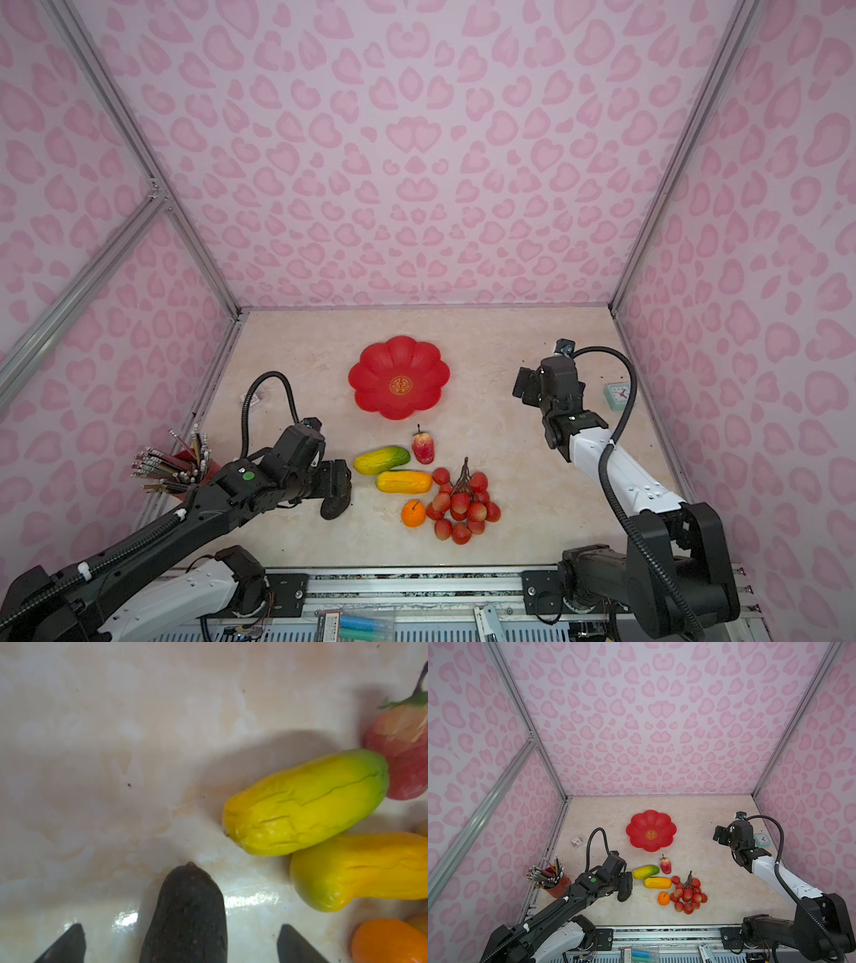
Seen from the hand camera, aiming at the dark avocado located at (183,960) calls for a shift down.
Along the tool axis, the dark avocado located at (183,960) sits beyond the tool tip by 9 mm.
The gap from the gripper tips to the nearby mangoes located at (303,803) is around 89 mm.
